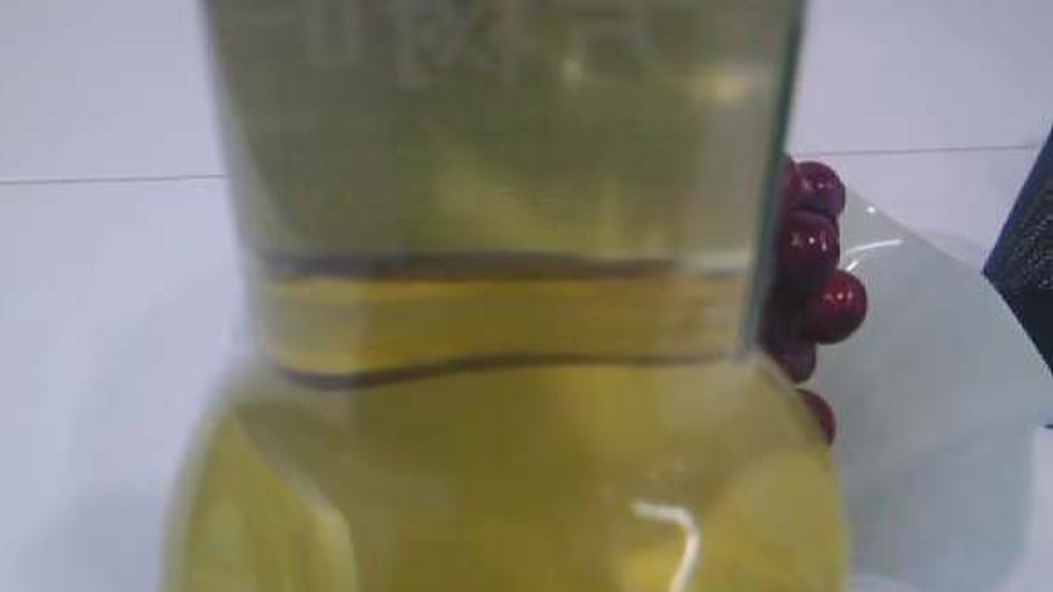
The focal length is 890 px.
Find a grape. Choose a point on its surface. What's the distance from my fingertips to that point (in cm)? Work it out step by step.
Where the fingertips would meet: pixel (488, 585), depth ~ 12.0 cm
Grape: pixel (837, 310), depth ~ 21.5 cm
Forward = object depth - fingertip depth = 21.5 - 12.0 = 9.5 cm
Right of the fingertips ~ 8.5 cm
Down from the fingertips ~ -4.1 cm
Total distance = sqrt(forward**2 + right**2 + down**2) = sqrt(9.5**2 + 8.5**2 + (-4.1)**2) = 13.4 cm
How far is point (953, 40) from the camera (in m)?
0.611
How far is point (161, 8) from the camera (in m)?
0.586
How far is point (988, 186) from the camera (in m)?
0.445
